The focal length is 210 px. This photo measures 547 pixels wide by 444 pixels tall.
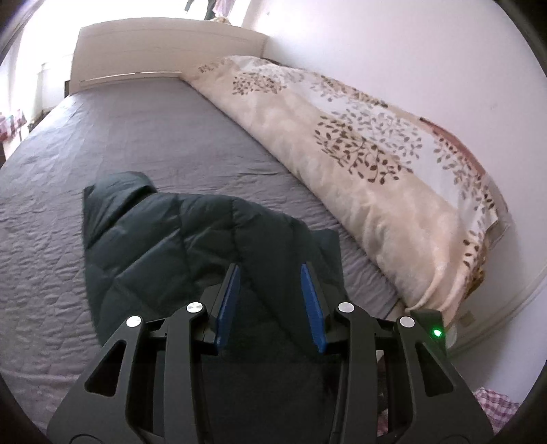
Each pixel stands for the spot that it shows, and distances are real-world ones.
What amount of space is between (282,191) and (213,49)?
5.922ft

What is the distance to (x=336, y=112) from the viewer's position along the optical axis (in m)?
0.681

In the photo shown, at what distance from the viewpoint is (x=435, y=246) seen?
13.86 inches

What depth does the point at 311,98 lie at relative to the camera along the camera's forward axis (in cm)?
75.6

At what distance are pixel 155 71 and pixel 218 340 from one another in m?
2.000

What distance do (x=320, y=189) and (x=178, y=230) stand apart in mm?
392

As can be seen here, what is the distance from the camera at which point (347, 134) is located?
610mm

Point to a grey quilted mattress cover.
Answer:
[154,136]

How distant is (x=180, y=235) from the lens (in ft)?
0.555

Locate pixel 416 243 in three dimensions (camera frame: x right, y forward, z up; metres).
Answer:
(0.300, 0.354, -0.052)

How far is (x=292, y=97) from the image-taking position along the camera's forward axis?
76.1 centimetres

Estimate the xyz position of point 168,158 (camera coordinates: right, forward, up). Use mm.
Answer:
(-267, 472, 156)

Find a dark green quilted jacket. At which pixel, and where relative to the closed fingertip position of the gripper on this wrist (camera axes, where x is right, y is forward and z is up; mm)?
(170,239), offset (-87, 34, 17)

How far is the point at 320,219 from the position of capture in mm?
464

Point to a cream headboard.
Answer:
(164, 47)

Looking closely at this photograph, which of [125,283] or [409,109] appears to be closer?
[125,283]

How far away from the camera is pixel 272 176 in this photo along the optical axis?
54.3 cm

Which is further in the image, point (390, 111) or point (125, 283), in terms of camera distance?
point (390, 111)

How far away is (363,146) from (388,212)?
10.78 inches

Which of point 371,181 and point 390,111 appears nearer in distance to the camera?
point 371,181
